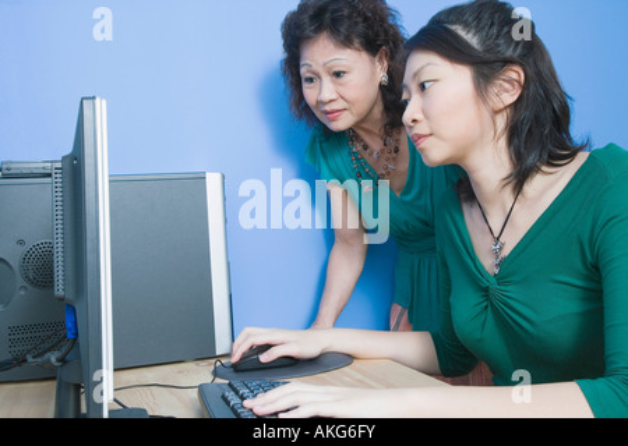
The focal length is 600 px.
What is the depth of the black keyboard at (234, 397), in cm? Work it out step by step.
Edges: (199, 385), (284, 384)
True span ≈ 11.6 cm
Span in the image = √((284 - 199)² + (385 - 384)²) = 85 px
Depth = focal length × true span / span in the image = 600 × 11.6 / 85 = 81.9 cm
